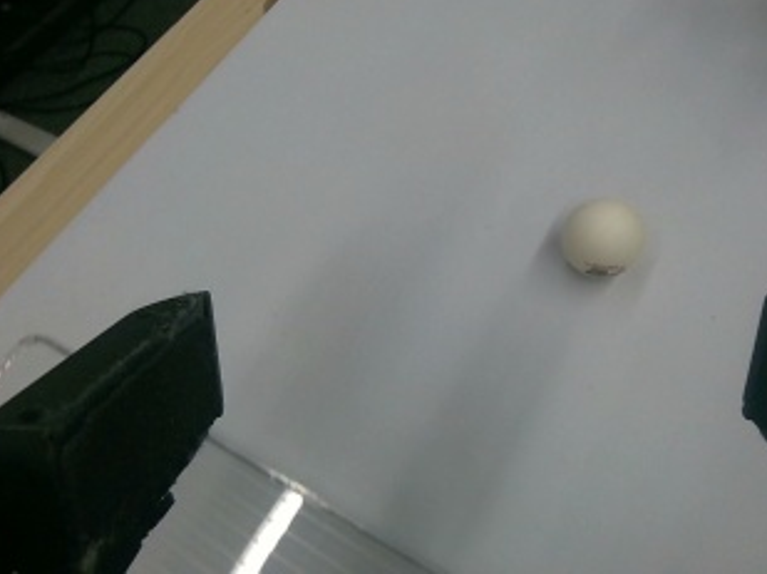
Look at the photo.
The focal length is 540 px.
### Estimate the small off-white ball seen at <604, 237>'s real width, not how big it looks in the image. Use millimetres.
38 millimetres

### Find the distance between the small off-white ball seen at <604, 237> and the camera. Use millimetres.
253 millimetres

